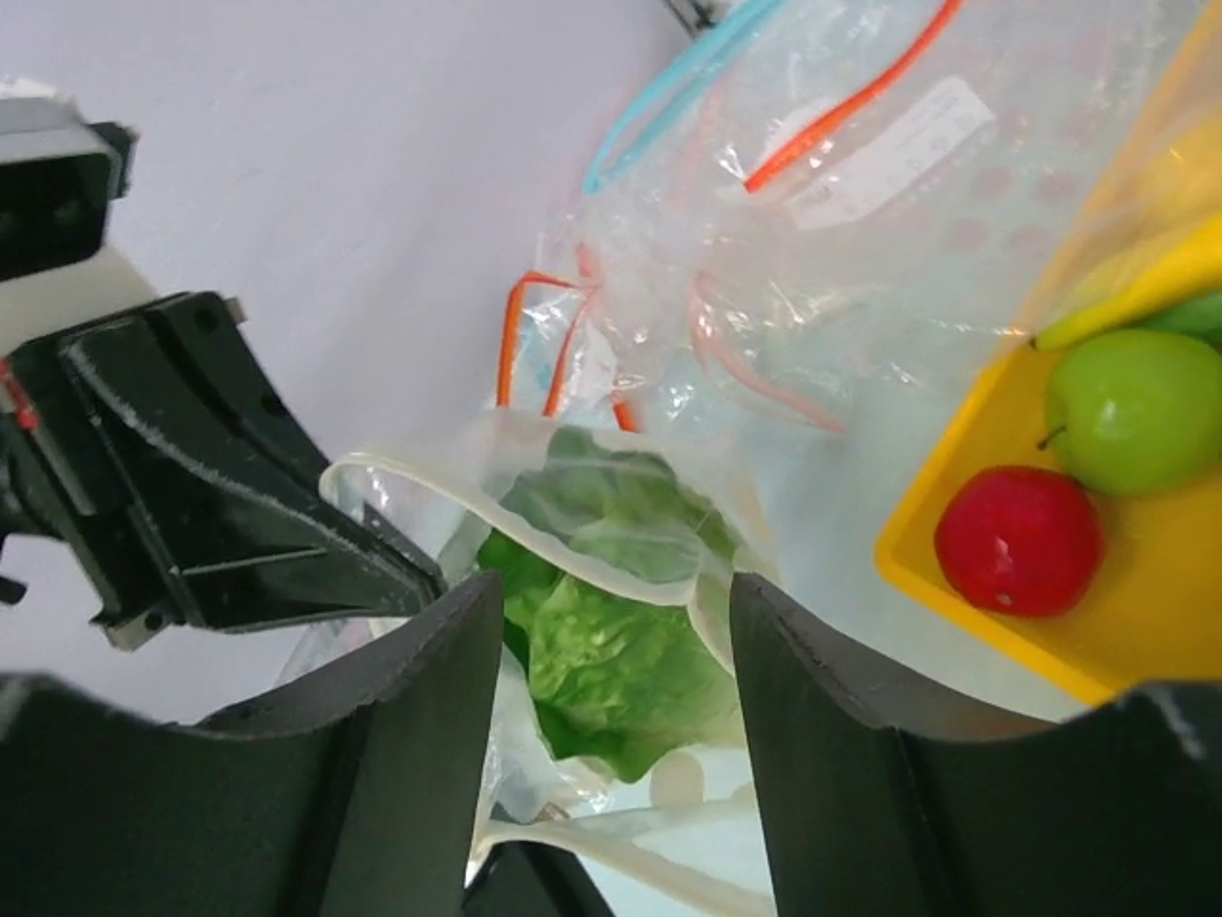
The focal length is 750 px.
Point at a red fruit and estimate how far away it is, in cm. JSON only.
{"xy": [1018, 537], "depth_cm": 35.1}
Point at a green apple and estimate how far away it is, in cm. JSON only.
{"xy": [1140, 407], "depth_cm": 34.8}
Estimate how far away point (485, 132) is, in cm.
72.8
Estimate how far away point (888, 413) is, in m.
0.50
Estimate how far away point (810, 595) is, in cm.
50.2
